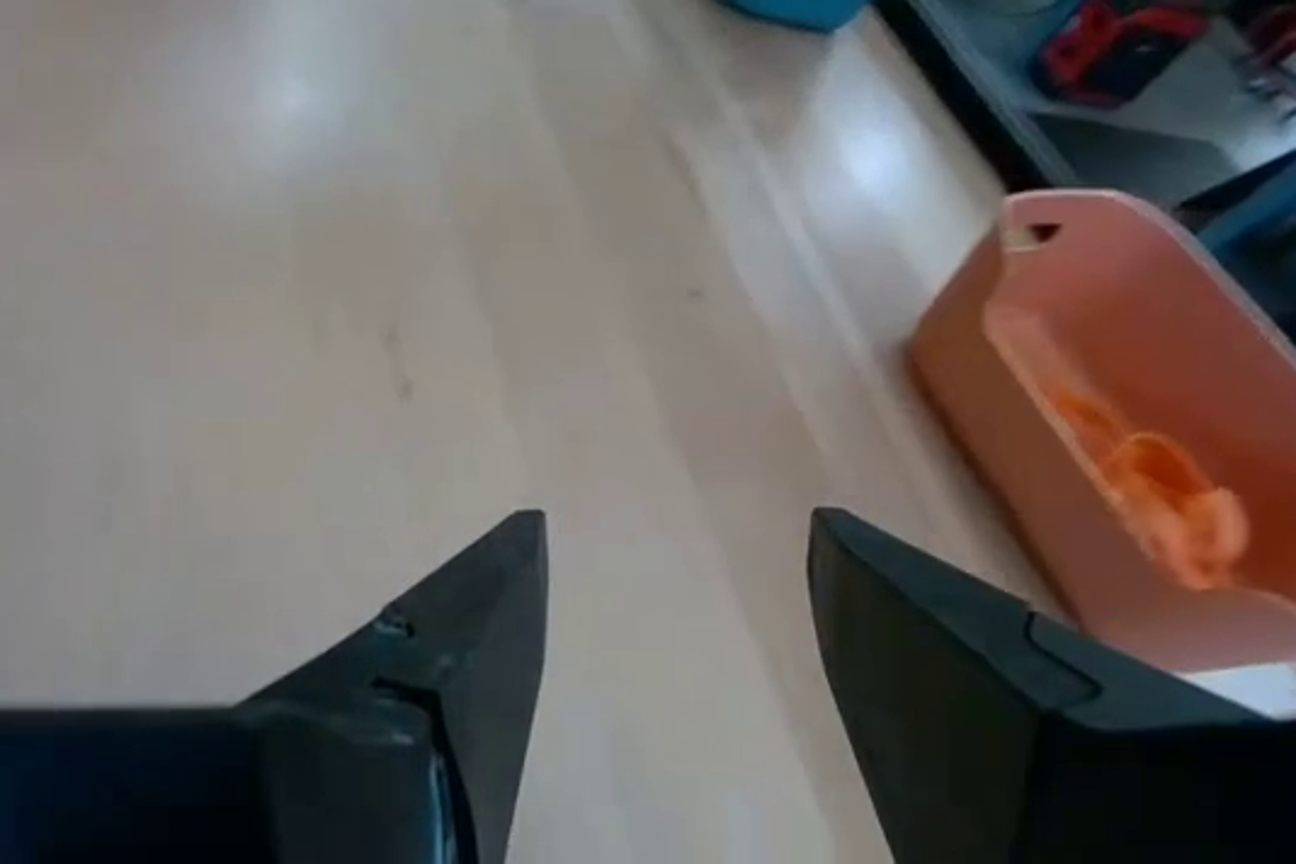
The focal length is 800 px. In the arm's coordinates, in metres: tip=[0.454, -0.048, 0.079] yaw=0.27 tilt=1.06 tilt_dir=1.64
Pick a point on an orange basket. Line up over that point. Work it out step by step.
Orange basket: at (1134, 452)
Where the gripper would land: (512, 741)
Offset right in the image ≈ 0.196 m
Offset up in the image ≈ 0.102 m
Image right, in the arm's axes = (cos(yaw), sin(yaw)) = (cos(0.27), sin(0.27)) = (0.964, 0.267)
Image up, in the arm's axes = (-sin(yaw), cos(yaw)) = (-0.267, 0.964)
Move = offset right × image right + offset up × image up = 0.196 × (0.964, 0.267) + 0.102 × (-0.267, 0.964) = (0.162, 0.151) m
Target = tip + move = (0.454, -0.048) + (0.162, 0.151) = (0.616, 0.103) m
Distance to move = √(0.162² + 0.151²) = 0.221 m
Already lined up (within 0.02 m)? 0.221 ≥ 0.02, so no
